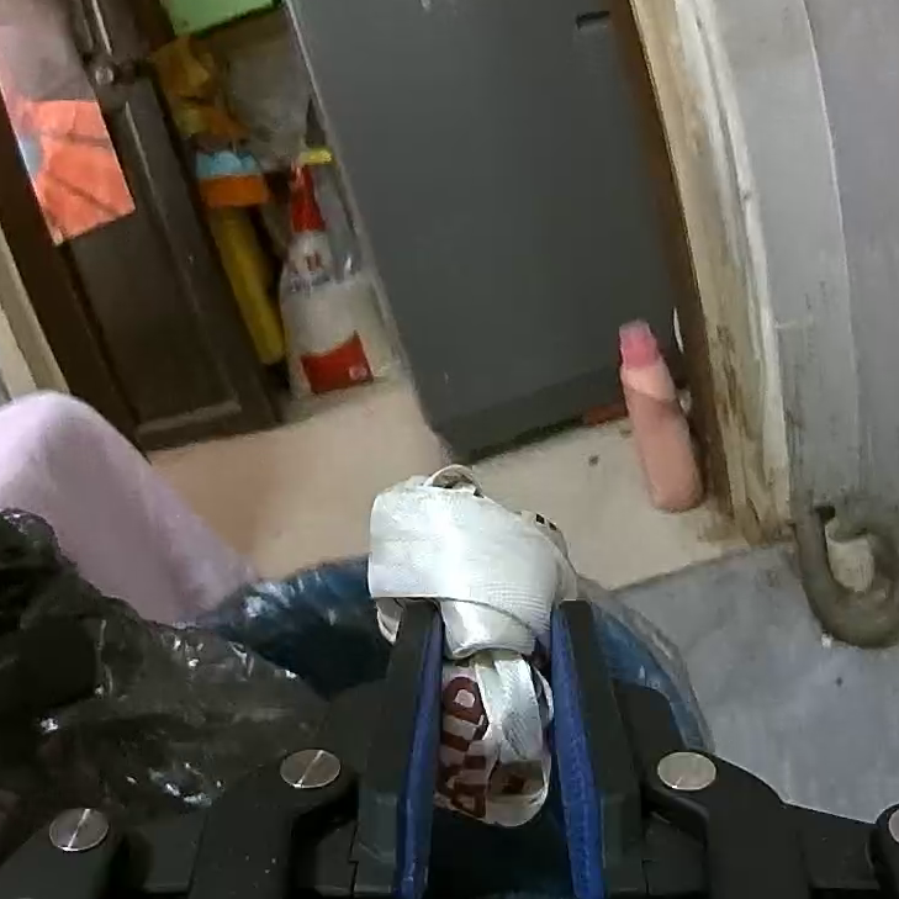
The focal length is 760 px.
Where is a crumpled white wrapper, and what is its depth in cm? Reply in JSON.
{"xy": [475, 562], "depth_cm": 12.0}
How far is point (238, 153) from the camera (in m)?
1.449
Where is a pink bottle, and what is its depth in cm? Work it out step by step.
Location: (660, 421)
Edges: (631, 321), (683, 512)
Apparent size = sqrt((683 - 631)**2 + (512 - 321)**2) = 198 px
True size ~ 24.5 cm
Depth = focal length * true size / apparent size = 760 * 24.5 / 198 = 94.0 cm
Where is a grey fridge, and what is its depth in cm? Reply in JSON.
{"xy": [481, 137], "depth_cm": 96.8}
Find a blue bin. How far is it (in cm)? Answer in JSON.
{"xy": [296, 606], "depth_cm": 32.8}
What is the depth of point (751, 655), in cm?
69.3
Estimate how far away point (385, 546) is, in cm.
12.9
